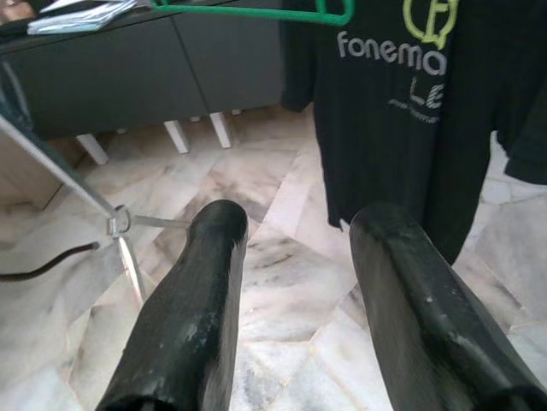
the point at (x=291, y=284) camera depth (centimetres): 90.7
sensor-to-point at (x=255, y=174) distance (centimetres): 123.9
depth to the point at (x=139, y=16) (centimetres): 103.9
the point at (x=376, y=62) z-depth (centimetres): 44.4
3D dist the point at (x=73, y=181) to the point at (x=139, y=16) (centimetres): 64.0
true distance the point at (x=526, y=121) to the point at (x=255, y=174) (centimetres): 95.7
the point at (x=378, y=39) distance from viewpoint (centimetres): 41.6
